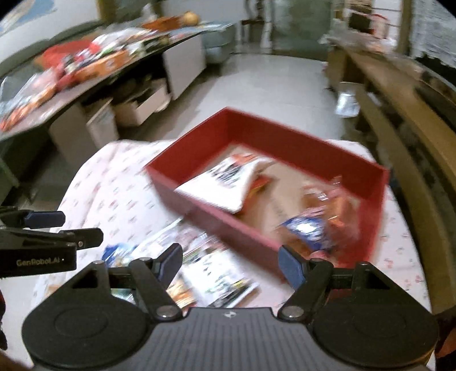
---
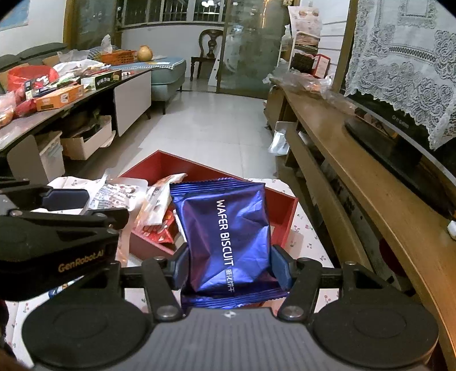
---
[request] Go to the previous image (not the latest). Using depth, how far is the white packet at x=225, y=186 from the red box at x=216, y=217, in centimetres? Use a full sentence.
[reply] A string stretched from the white packet at x=225, y=186 to the red box at x=216, y=217 would measure 4.0 centimeters.
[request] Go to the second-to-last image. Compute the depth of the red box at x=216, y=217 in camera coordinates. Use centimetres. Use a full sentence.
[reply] Relative to the camera, the red box at x=216, y=217 sits at a depth of 21.3 centimeters.
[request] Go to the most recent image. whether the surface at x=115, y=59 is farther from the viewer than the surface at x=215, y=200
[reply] Yes.
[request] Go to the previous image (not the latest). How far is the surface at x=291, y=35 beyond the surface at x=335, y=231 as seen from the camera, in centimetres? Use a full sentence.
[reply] Behind the surface at x=335, y=231, at a greater camera distance, sits the surface at x=291, y=35, by 172.6 centimeters.
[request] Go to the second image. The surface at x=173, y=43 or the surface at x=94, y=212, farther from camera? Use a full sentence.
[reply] Of the surface at x=173, y=43 and the surface at x=94, y=212, the camera is farther from the surface at x=173, y=43.
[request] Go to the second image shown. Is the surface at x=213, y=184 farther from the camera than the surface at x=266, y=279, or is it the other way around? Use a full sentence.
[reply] Of the surface at x=213, y=184 and the surface at x=266, y=279, the more remote from the camera is the surface at x=213, y=184.
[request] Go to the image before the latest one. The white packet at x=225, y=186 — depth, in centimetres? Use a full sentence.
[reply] The distance from the camera to the white packet at x=225, y=186 is 23.5 centimeters.
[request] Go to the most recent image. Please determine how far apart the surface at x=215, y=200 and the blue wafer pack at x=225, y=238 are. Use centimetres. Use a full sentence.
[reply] The straight-line distance between the surface at x=215, y=200 and the blue wafer pack at x=225, y=238 is 2.7 centimeters.
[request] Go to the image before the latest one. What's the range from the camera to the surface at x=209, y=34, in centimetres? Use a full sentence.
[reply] The surface at x=209, y=34 has a depth from the camera of 121.4 centimeters.
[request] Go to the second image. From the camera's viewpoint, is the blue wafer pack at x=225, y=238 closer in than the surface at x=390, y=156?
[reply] Yes.
